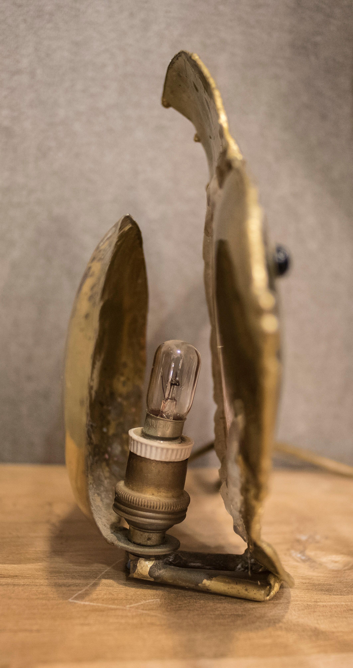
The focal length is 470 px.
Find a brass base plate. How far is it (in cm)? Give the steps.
Location: (145, 548)
Endpoints: (117, 540), (177, 549)
Size in the image = √((177 - 117)² + (549 - 540)²) = 61 px
Actual size ≈ 2.5 cm
Distance = focal length × actual size / size in the image = 470 × 2.5 / 61 = 19.3 cm
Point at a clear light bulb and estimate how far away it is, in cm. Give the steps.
Location: (173, 380)
Endpoints: (165, 419), (181, 341)
Size in the image = √((181 - 165)² + (419 - 341)²) = 80 px
Actual size ≈ 3.7 cm
Distance = focal length × actual size / size in the image = 470 × 3.7 / 80 = 21.7 cm
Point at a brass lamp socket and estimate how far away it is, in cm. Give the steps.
Location: (153, 487)
Endpoints: (143, 545), (161, 439)
Size in the image = √((161 - 143)² + (545 - 439)²) = 108 px
Actual size ≈ 4.3 cm
Distance = focal length × actual size / size in the image = 470 × 4.3 / 108 = 18.7 cm
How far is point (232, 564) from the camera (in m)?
0.204
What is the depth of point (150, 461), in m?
0.191
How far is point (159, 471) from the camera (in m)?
0.190
